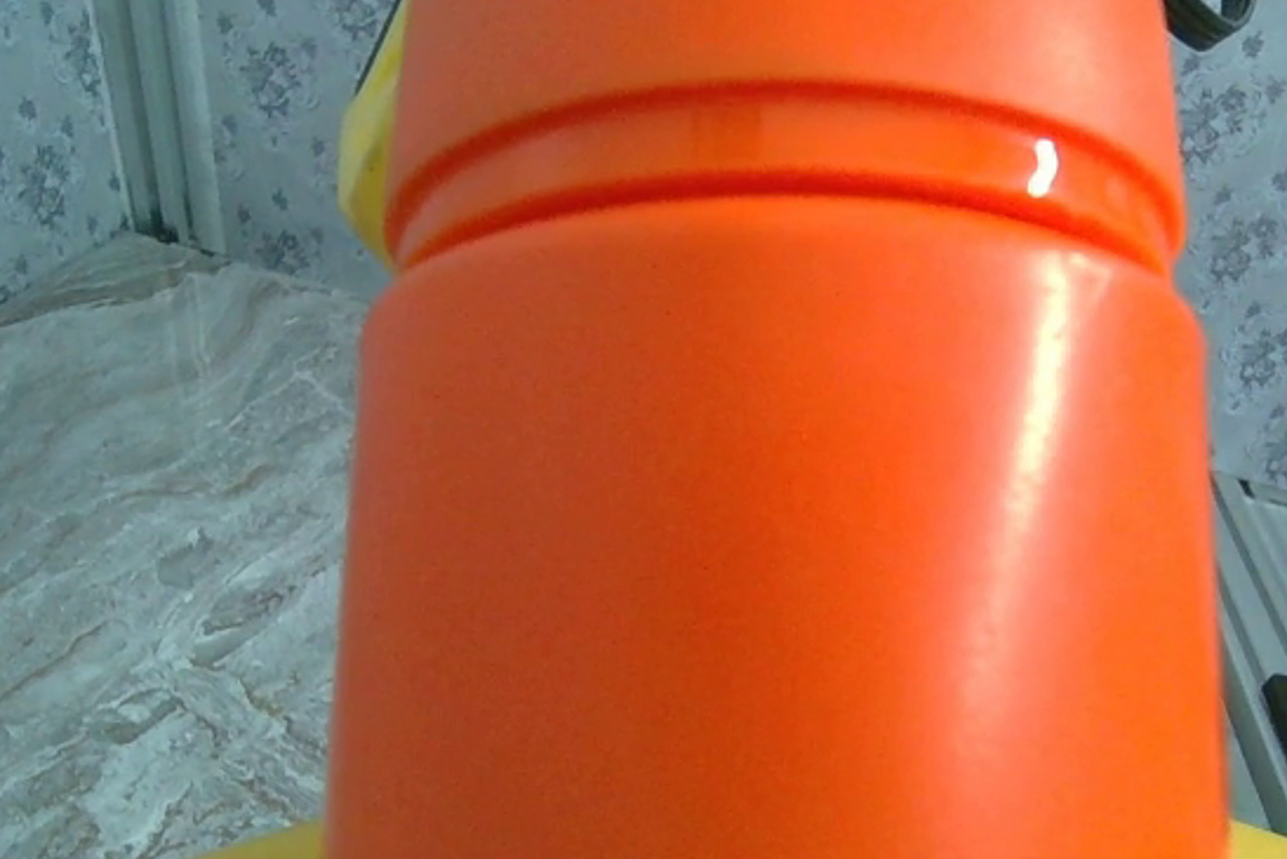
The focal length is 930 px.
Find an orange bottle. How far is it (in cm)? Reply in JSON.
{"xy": [779, 700], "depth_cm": 4.6}
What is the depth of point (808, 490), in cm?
4.7
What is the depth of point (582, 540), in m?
0.049
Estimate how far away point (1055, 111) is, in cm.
5.3
